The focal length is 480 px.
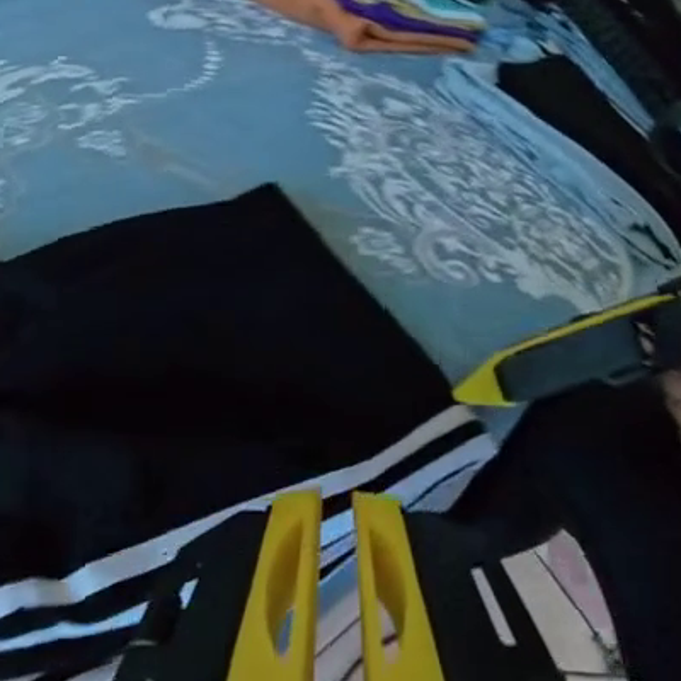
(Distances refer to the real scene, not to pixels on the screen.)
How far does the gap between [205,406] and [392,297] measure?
0.28 metres

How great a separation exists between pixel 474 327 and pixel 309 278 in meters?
0.23

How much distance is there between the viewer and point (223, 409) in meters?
0.43

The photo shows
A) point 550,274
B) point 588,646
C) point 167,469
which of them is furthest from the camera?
point 588,646

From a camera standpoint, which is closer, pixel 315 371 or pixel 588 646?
pixel 315 371

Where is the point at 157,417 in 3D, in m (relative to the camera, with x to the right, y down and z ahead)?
(-0.161, 0.061, 0.404)

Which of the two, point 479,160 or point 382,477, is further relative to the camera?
point 479,160

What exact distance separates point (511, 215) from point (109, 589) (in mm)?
815

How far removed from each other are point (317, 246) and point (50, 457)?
360 mm

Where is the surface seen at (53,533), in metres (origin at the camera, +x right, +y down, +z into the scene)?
(-0.229, 0.135, 0.314)

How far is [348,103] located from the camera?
88.8cm

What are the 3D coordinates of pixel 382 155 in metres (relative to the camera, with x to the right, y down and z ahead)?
(0.068, -0.314, 0.808)

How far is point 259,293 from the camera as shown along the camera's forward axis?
512 mm

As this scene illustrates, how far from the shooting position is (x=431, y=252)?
68.8cm

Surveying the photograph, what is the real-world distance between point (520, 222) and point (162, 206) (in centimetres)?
57.3

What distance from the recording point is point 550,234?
0.84 meters

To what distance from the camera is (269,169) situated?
0.70 m

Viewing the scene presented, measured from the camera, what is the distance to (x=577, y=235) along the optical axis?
0.88 m

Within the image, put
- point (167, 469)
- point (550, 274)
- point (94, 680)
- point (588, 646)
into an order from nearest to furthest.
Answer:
point (94, 680)
point (167, 469)
point (550, 274)
point (588, 646)

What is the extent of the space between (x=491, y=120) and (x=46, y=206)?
86.5 cm

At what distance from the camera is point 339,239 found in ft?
2.12

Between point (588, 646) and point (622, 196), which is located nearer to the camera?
point (622, 196)

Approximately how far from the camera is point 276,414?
17.34 inches
